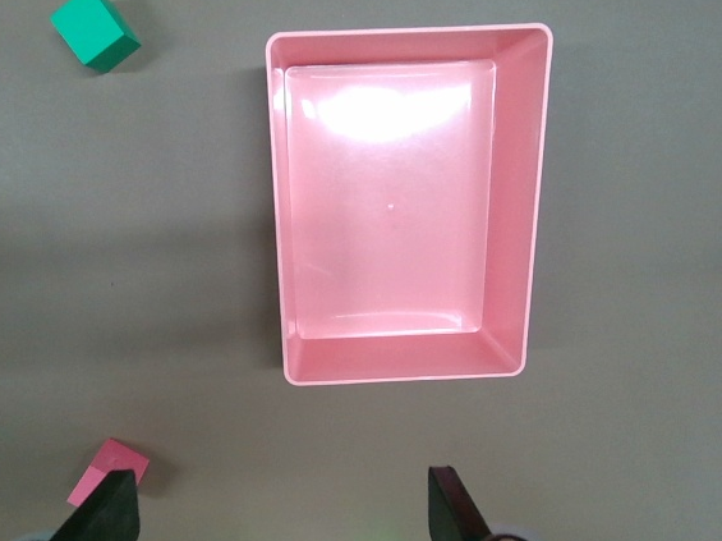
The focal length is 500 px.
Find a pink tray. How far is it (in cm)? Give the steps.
Position in the image: (530, 202)
Endpoints: (408, 30), (419, 379)
Span in the image = √((419 - 408)² + (379 - 30)²) = 349 px
True span ≈ 32.4 cm
Depth = focal length × true span / span in the image = 500 × 32.4 / 349 = 46.4 cm
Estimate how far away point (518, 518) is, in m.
0.67
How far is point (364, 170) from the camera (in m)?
0.53
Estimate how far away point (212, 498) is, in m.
0.66
